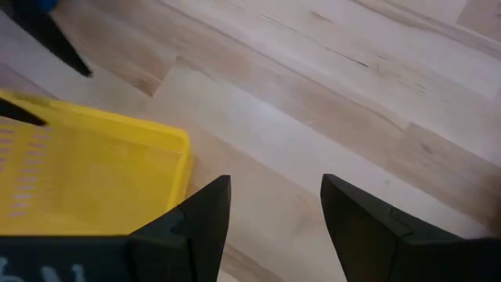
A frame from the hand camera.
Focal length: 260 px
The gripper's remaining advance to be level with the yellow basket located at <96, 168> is 10.0 cm.
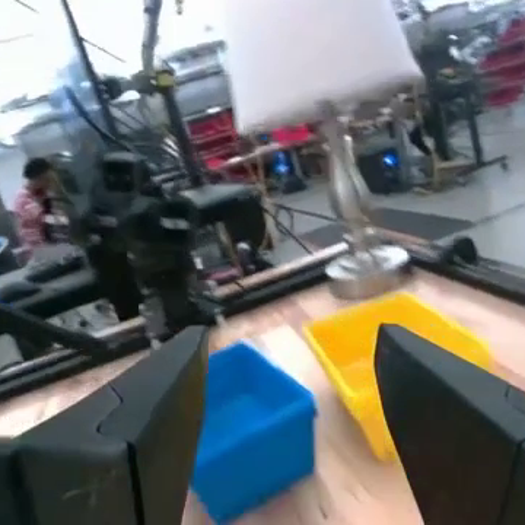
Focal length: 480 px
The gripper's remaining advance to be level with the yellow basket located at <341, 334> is 33.4 cm.
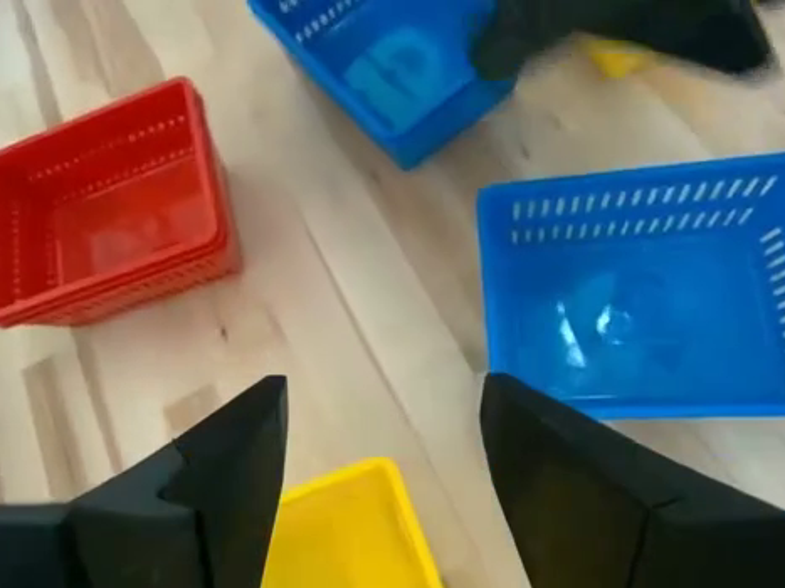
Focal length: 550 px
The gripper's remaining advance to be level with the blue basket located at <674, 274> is 18.0 cm.
